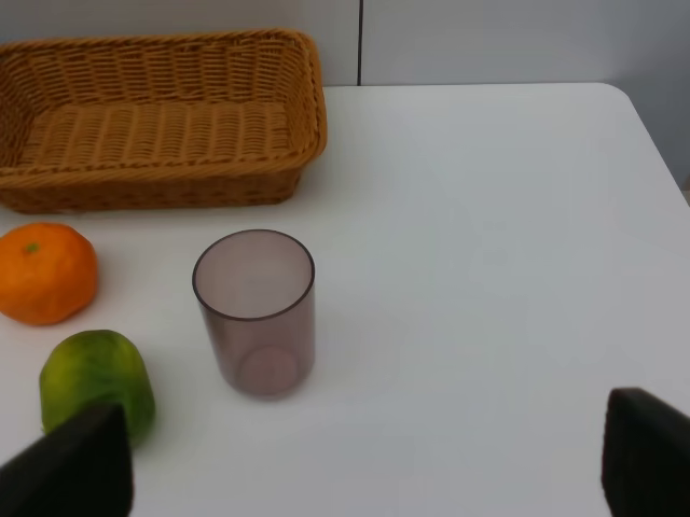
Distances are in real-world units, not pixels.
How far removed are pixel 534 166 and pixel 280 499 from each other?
38.2cm

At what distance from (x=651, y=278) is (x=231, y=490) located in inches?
13.66

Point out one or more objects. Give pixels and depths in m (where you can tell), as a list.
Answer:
- cup [257,312]
- tan basket [162,120]: 0.645 m
- green citrus [97,383]: 0.367 m

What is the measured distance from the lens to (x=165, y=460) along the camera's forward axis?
0.40m

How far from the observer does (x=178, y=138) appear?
0.62 meters

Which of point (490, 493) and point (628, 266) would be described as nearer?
point (490, 493)

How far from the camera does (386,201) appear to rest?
565 millimetres

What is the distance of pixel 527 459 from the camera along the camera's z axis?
1.301ft

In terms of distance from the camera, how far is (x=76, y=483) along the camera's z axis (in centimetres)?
9.8

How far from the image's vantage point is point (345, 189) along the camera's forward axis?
578 mm

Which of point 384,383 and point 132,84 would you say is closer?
point 384,383

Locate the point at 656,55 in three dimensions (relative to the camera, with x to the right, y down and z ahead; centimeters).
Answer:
(32.5, -21.6, 68.2)

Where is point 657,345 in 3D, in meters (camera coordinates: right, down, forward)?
(0.219, 0.057, 0.458)

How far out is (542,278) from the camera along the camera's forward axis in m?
0.50

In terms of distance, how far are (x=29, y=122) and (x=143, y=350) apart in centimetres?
31.7

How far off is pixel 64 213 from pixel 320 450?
30.2cm

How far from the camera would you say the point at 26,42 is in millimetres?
608

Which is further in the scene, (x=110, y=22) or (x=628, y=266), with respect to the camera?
(x=110, y=22)
